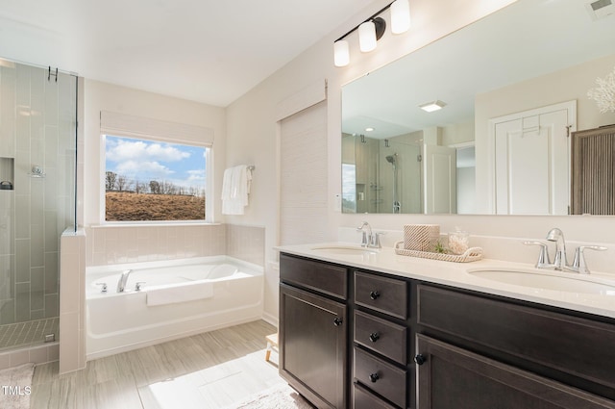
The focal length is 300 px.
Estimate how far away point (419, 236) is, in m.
1.560
